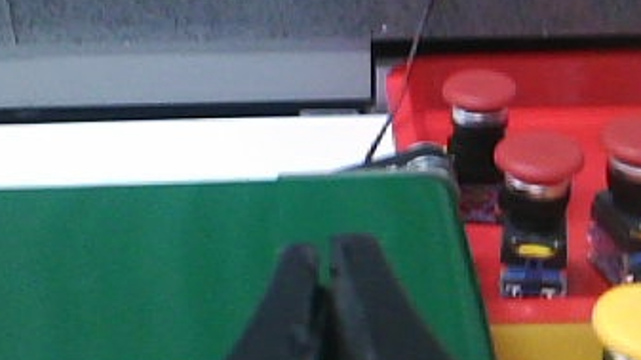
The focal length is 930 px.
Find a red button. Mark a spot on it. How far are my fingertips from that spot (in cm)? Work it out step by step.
Where the fingertips would meet: pixel (343, 315), depth ~ 11.7 cm
Red button: pixel (539, 157), depth ~ 40.4 cm
Forward = object depth - fingertip depth = 40.4 - 11.7 = 28.7 cm
Right of the fingertips ~ 9.2 cm
Down from the fingertips ~ 1.1 cm
Distance = sqrt(forward**2 + right**2 + down**2) = sqrt(28.7**2 + 9.2**2 + 1.1**2) = 30.2 cm
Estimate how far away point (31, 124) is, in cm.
61.3
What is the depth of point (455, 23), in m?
0.570
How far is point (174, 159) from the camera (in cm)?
56.5
